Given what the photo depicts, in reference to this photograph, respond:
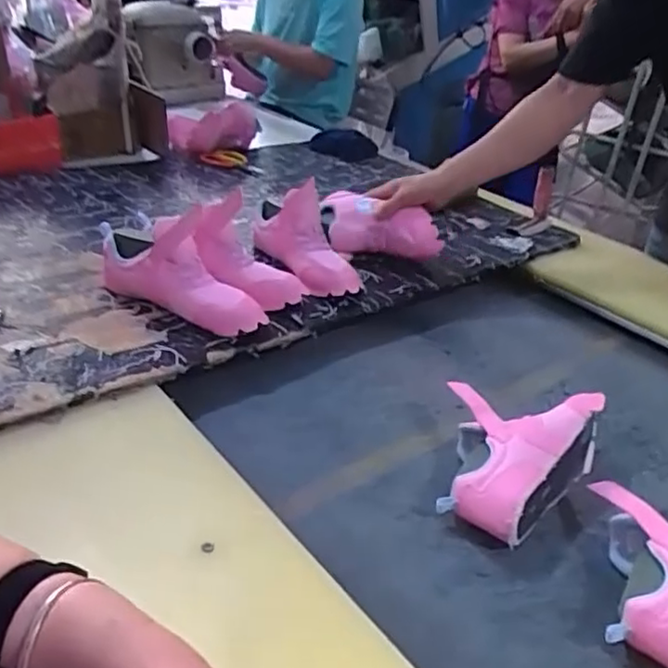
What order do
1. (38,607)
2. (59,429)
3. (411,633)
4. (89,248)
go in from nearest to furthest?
1. (38,607)
2. (411,633)
3. (59,429)
4. (89,248)

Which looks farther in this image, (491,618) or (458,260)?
(458,260)

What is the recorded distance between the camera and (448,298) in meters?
1.141

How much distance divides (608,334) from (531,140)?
1.193 ft

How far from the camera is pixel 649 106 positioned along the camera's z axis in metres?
1.735

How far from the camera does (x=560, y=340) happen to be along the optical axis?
3.604 ft

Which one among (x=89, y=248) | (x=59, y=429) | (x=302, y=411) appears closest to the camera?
(x=59, y=429)

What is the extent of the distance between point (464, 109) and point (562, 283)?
1262 millimetres

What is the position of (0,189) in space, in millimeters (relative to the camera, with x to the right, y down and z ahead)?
(-664, -287, 1303)

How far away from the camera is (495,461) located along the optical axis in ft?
2.366

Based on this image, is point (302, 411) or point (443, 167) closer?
point (302, 411)

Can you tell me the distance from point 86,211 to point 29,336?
18.58 inches

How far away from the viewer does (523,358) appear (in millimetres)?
1034

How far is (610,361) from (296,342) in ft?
1.682

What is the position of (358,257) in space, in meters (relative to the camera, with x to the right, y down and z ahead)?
(0.044, -0.138, 1.182)

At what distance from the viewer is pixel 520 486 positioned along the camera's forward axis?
67.4cm

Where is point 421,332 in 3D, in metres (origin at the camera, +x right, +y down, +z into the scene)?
(0.143, -0.002, 1.067)

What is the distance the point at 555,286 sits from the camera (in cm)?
122.0

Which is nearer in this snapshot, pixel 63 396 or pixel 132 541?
pixel 132 541

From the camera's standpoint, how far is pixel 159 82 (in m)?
2.098

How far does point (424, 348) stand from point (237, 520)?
1.612 ft

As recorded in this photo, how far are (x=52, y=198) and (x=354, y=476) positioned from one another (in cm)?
88.5

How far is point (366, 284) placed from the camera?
1114 mm
